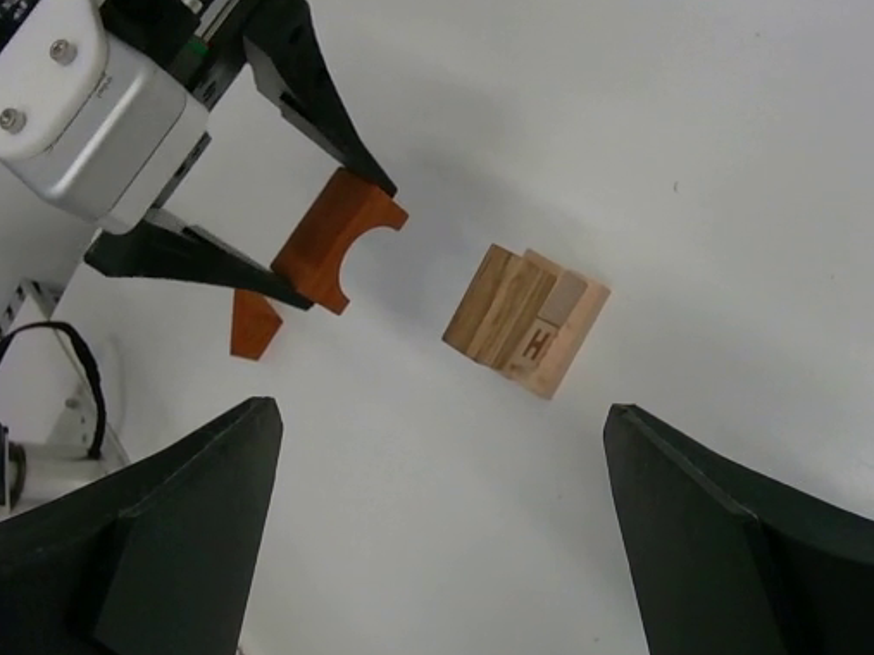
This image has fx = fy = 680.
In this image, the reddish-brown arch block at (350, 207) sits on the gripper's left.
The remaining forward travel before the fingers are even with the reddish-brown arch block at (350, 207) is 6in.
